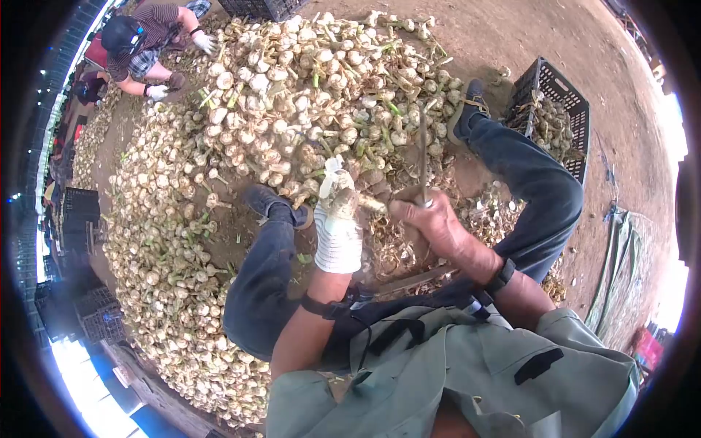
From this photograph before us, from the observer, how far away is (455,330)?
0.903 ft

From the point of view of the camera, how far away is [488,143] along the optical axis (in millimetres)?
542

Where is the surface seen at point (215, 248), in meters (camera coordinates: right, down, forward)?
(-0.587, 0.157, 0.817)

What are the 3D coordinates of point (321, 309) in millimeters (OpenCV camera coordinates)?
(-45, 140, 298)

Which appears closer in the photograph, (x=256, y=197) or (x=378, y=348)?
(x=378, y=348)

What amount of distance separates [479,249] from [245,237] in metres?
0.79

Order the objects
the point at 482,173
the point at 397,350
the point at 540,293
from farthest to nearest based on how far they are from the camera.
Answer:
the point at 482,173, the point at 397,350, the point at 540,293

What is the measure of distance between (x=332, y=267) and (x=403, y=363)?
0.17 meters

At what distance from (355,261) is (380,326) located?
18.1 centimetres

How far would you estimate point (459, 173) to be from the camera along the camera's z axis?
68.6 cm

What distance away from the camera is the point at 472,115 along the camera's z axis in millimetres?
587

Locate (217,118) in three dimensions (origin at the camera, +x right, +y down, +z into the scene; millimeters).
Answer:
(-427, -293, 567)

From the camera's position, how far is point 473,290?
11.05 inches

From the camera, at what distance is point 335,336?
398 millimetres

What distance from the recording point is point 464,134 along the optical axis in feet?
2.02

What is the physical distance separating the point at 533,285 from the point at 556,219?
0.515ft

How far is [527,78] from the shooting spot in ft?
1.74

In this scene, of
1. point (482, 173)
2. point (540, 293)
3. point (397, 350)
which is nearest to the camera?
point (540, 293)

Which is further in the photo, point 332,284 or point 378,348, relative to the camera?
point 378,348

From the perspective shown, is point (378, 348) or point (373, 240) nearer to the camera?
point (378, 348)

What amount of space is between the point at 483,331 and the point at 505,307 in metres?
0.06

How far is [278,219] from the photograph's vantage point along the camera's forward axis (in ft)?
2.01

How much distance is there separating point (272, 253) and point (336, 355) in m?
0.27
